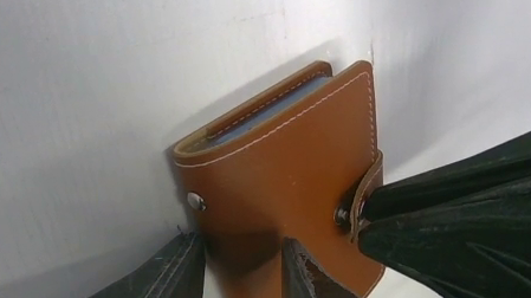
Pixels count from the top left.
Find the left/right offset of the card holder at pixel (269,172) relative to the tips of the gripper. No need to be exact.
Right by 1 centimeter

